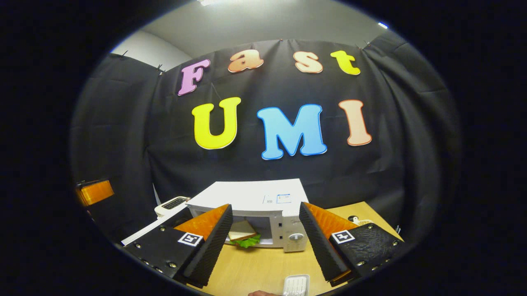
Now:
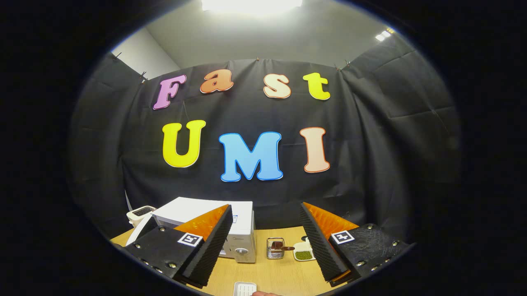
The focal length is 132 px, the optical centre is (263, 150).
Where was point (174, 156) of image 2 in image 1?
[208, 137]
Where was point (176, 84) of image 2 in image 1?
[200, 68]
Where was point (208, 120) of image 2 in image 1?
[243, 96]
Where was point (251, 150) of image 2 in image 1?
[292, 124]
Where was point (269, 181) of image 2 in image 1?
[313, 156]
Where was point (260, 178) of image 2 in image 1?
[303, 153]
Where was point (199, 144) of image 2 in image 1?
[236, 121]
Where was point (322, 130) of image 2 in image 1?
[360, 103]
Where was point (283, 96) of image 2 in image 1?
[317, 71]
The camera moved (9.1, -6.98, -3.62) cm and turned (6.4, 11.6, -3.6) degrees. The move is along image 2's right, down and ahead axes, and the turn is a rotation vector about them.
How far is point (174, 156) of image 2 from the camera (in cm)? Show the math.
In image 1: (208, 137)
Lens distortion: too large to triangulate
Depth by eye ≈ 65.4 cm
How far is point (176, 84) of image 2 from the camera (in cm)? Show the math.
In image 1: (200, 68)
Lens distortion: too large to triangulate
Depth by eye ≈ 70.4 cm
